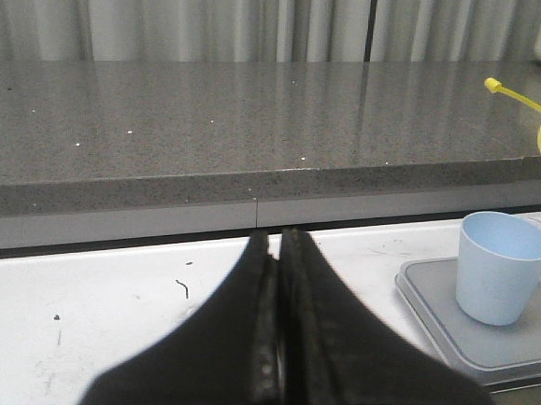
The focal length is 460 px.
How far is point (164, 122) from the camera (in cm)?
71.3
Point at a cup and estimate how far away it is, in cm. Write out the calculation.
Location: (491, 265)
Edges: (485, 323), (512, 215)
Apparent span = √((512 - 485)² + (323 - 215)²) = 111 px
True span ≈ 10.3 cm
Depth = focal length × true span / apparent span = 460 × 10.3 / 111 = 42.7 cm
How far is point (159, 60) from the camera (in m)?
1.138
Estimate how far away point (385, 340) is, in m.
0.069
